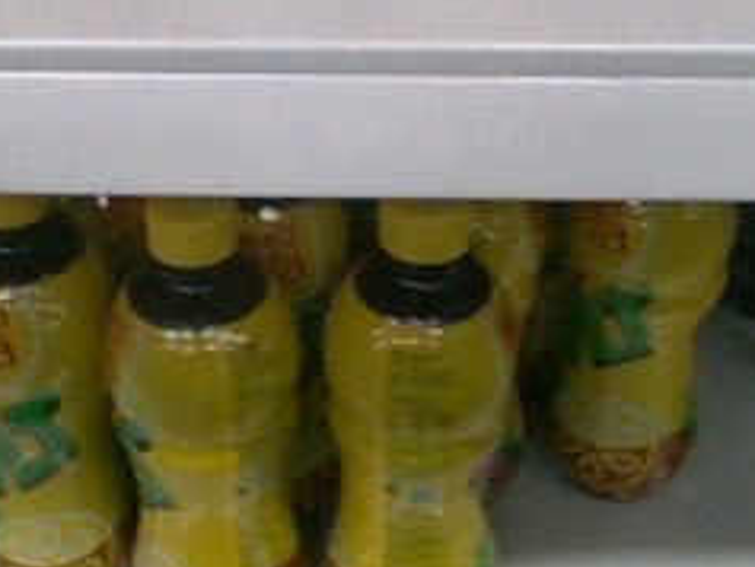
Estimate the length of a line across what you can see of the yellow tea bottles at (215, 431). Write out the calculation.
Actual size ~ 6.1 cm
Opposite edges: (118, 435), (296, 429)
Size in the image = sqrt((296 - 118)**2 + (435 - 429)**2) = 178 px
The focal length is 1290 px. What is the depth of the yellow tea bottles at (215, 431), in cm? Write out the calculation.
Depth = focal length * actual size / size in the image = 1290 * 6.1 / 178 = 44.2 cm
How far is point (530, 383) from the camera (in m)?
0.575
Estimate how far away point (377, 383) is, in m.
0.416
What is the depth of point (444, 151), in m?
0.291
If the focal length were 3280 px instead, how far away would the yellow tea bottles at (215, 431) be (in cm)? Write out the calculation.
Depth = focal length * actual size / size in the image = 3280 * 6.1 / 178 = 112.4 cm
